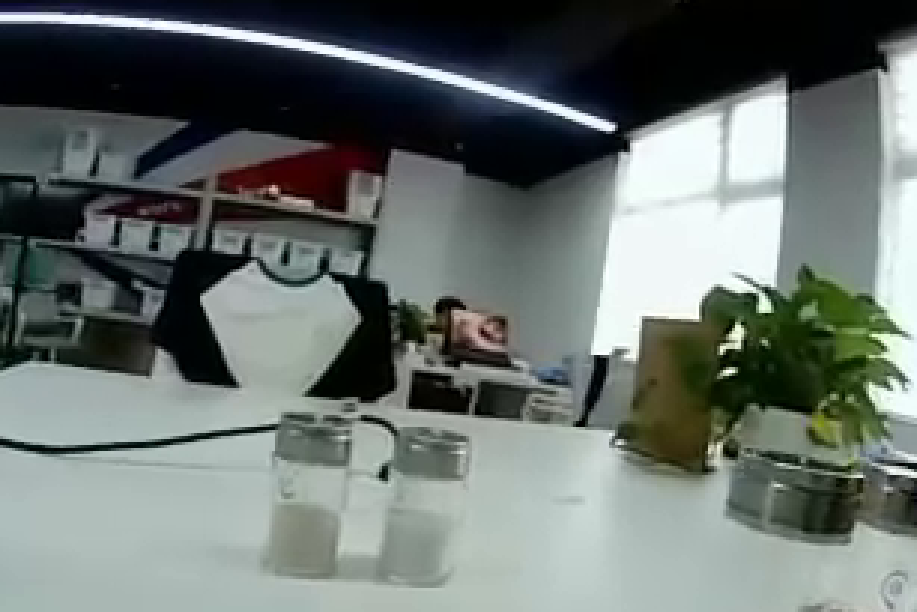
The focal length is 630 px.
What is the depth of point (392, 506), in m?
0.362
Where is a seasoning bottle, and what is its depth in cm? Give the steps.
Position in the image: (434, 455)
Opposite edges: (390, 502), (461, 511)
Span in the image = √((461 - 390)² + (511 - 502)²) = 72 px
Physical span ≈ 4.1 cm
Distance = focal length · physical span / span in the image = 630 · 4.1 / 72 = 35.9 cm
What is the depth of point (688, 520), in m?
0.619
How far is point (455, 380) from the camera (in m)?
3.235
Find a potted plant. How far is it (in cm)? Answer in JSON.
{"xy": [807, 359], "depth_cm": 83.6}
